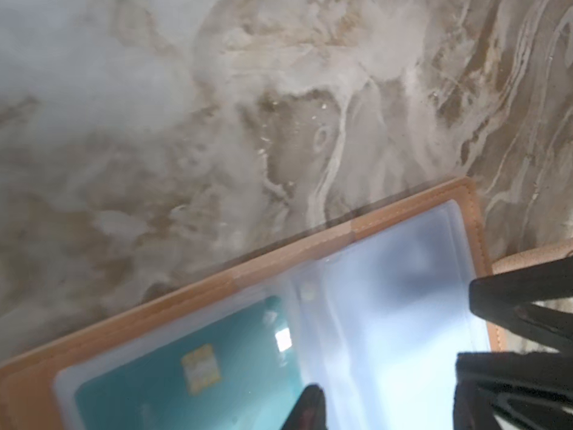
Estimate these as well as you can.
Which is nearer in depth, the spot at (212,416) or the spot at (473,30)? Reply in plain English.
Going with the spot at (212,416).
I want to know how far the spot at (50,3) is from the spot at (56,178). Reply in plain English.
~4.2cm
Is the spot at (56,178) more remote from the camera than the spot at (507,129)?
No
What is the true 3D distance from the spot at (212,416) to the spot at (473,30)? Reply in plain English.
Roughly 16.4cm in a straight line.
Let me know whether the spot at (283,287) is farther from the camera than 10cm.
Yes
